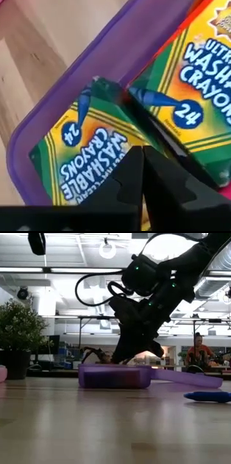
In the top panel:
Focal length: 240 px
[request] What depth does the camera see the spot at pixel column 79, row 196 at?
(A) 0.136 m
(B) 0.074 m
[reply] A
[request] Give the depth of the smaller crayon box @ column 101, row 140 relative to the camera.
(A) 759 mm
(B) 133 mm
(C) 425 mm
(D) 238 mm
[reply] B
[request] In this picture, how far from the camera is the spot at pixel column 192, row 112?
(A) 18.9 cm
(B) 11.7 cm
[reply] B
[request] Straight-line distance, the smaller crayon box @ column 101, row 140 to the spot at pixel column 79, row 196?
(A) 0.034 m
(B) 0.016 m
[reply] A
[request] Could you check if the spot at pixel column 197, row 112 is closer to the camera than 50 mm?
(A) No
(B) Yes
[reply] A
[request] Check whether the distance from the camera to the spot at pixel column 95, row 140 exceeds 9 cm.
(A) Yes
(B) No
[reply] A
